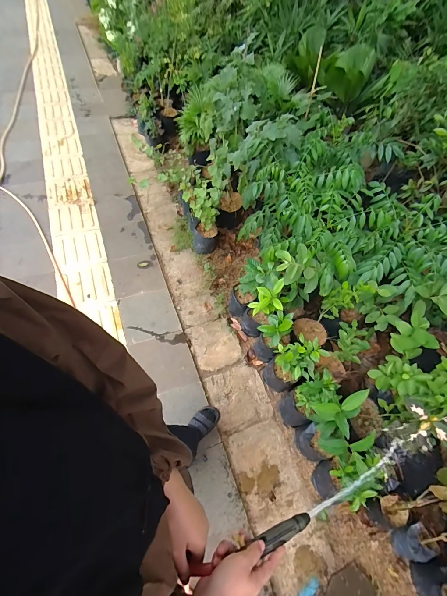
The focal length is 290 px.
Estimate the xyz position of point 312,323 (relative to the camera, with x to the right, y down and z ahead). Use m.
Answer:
(0.496, 0.143, 1.607)

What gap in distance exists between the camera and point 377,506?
122.5 centimetres

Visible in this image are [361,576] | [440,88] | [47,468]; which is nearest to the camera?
[47,468]

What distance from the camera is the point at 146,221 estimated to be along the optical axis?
6.862 ft

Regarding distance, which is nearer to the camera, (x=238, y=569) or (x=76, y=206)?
(x=238, y=569)

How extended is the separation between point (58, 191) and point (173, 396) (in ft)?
5.635

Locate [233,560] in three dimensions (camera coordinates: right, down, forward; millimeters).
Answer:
(13, 356, 391)

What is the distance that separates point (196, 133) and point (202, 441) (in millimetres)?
2010

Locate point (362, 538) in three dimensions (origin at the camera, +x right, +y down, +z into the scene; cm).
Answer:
(59.1, 102.4, 122.5)

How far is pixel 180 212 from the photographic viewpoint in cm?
220.5

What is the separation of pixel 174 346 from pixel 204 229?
80.7cm

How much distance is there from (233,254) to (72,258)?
107.8 centimetres

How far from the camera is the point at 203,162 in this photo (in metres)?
2.146

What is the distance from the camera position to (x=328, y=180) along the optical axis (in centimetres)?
150.2

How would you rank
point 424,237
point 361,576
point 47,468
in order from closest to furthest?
point 47,468 < point 361,576 < point 424,237

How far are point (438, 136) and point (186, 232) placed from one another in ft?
5.074

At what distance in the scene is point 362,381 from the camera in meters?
1.670

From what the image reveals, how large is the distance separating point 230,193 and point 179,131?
0.714 meters

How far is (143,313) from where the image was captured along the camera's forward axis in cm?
163.7

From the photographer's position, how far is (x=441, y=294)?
1328 millimetres

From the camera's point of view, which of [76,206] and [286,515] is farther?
[76,206]

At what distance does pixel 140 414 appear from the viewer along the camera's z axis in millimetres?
403

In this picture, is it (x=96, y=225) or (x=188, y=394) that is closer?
(x=188, y=394)
